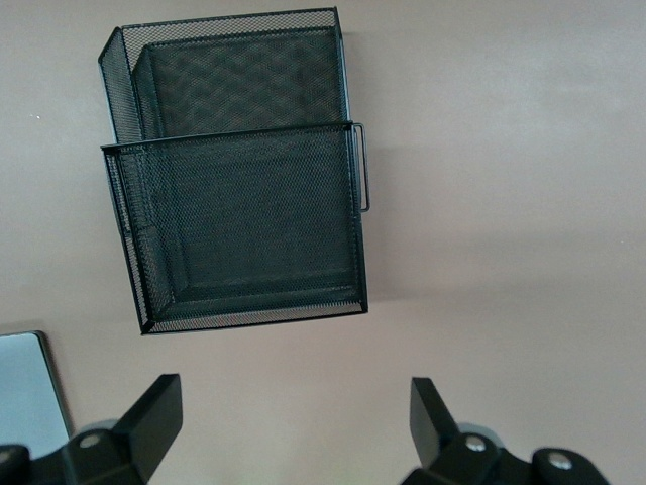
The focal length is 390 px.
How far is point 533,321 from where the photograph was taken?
58.8cm

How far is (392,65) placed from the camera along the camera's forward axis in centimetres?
50.7

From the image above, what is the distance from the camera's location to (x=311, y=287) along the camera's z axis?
522 millimetres

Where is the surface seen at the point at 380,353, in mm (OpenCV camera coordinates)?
(83, 166, 593)

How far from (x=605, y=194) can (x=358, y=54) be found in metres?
0.398

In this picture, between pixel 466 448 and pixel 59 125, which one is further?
pixel 59 125

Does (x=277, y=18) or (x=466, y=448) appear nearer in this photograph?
(x=466, y=448)

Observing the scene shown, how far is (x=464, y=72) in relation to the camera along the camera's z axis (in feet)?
1.676

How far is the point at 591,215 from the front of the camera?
1.823 feet

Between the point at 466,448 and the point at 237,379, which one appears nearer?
the point at 466,448

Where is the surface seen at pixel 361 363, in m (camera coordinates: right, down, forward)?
(0.055, 0.182, 0.596)

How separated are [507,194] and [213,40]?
443mm

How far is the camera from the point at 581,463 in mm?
95

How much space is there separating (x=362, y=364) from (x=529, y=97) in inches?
17.47

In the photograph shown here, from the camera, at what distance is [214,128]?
51.7 cm

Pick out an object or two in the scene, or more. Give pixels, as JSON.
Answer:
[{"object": "black wire-mesh basket", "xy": [233, 227]}]

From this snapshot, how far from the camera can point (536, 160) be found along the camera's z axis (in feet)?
1.762

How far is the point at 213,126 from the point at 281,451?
0.506 meters
